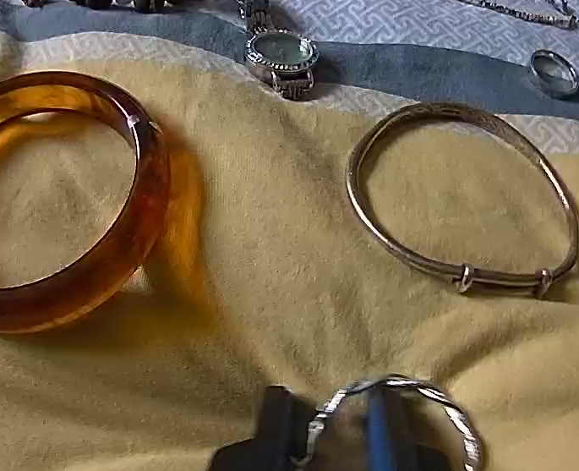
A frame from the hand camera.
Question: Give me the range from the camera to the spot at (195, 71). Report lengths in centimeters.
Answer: Roughly 14.8 cm from the viewpoint.

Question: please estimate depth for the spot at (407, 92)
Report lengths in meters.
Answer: Somewhere near 0.156 m.

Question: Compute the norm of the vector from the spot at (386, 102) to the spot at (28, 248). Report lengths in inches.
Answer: Estimated: 4.3 in.

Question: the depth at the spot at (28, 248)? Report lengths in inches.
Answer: I'd estimate 4.5 in.

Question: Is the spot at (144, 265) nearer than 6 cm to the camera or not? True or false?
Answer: False.

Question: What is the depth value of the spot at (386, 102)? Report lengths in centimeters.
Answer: Close to 15.3 cm.

